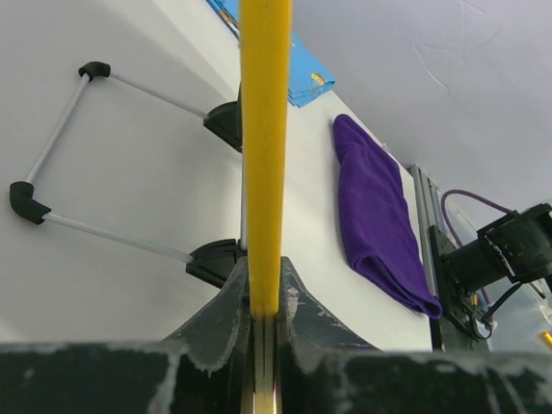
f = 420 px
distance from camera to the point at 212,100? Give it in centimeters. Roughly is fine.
In this image, the depth of the point at 212,100 is roughly 41cm.
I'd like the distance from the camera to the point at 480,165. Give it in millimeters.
The distance between the lens and the point at 480,165 is 823mm.
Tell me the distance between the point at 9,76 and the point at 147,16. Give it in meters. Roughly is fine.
Taking depth into account, the point at 9,76 and the point at 147,16 are 0.20m apart.
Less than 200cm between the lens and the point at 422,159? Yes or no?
Yes
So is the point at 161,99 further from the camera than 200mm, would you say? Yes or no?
Yes
